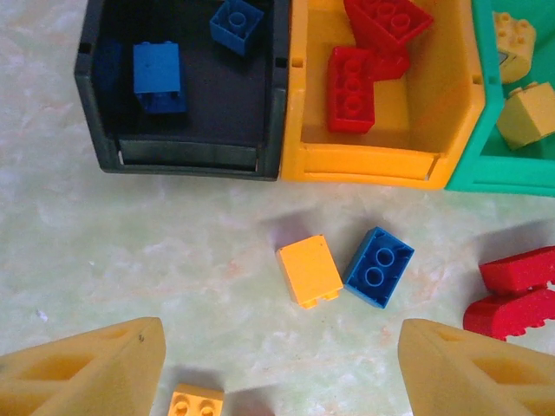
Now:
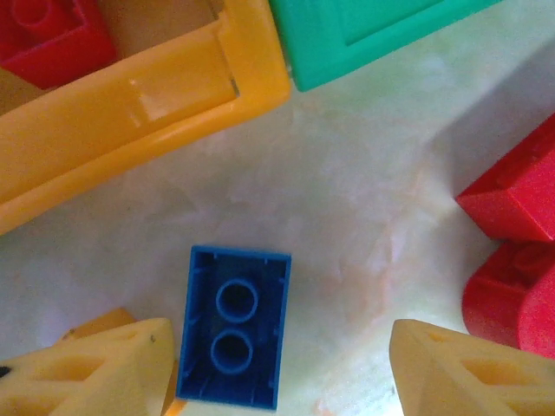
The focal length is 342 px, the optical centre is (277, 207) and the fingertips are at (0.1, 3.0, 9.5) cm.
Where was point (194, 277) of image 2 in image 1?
[372, 239]
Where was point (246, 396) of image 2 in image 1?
[373, 298]
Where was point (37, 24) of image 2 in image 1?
[353, 111]
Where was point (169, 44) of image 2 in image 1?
[415, 153]
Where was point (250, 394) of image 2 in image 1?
[375, 298]
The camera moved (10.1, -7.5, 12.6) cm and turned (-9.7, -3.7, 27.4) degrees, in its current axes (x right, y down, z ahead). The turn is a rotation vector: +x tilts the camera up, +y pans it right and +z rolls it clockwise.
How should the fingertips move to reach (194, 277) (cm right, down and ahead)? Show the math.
Same point in image 1: (372, 239)
Lens distortion: small
With the camera's turn undone = (372, 239) rotated by (9.7, 3.7, -27.4) degrees = (387, 129)
Parallax in x = 387 − 194 = 193 px
Pixels from centre = 387 − 277 = 110 px
Depth = (focal length × move right − pixels from centre × move ahead) / parallax = (342 × 10.1 − 110 × 12.6) / 193 = (3454.2 − 1386) / 193 = 2068.2 / 193 = 10.7 cm
Right of the camera = (x − centre x) × depth / focal length = (194 − 277) × 10.7 / 342 = -2.6 cm
Down from the camera = (y − centre y) × depth / focal length = (277 − 207) × 10.7 / 342 = 2.2 cm
From the fingertips = (right, down, depth) − fingertips = (-2.6, 2.2, 10.7) − (0.1, 3.0, 9.5) = (-2.7, -0.8, 1.2) cm
Between the fingers? maybe
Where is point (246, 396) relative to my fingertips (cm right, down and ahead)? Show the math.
Same point in image 1: (373, 298)
Lens distortion: small
With the camera's turn undone = (373, 298) rotated by (9.7, 3.7, -27.4) degrees = (413, 182)
Parallax in y = 182 − 396 = -214 px
Pixels from centre = 182 − 207 = -25 px
Depth = (focal length × move down − pixels from centre × move ahead) / parallax = (342 × (-7.5) − (-25) × 12.6) / (-214) = (-2565 − (-315)) / (-214) = -2250 / (-214) = 10.5 cm
Right of the camera = (x − centre x) × depth / focal length = (246 − 277) × 10.5 / 342 = -1.0 cm
Down from the camera = (y − centre y) × depth / focal length = (396 − 207) × 10.5 / 342 = 5.8 cm
From the fingertips = (right, down, depth) − fingertips = (-1.0, 5.8, 10.5) − (0.1, 3.0, 9.5) = (-1.1, 2.8, 1.0) cm
Between the fingers? no
